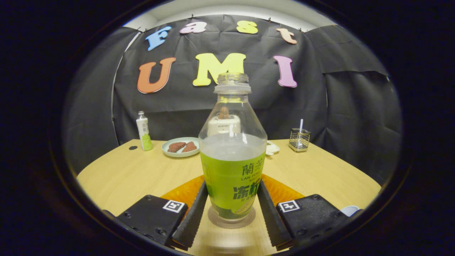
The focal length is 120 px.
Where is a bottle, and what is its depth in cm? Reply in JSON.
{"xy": [233, 136], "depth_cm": 9.0}
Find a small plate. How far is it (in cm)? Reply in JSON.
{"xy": [185, 139], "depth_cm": 55.5}
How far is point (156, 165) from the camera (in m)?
0.335
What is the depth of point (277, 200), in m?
0.078
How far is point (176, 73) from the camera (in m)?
0.589
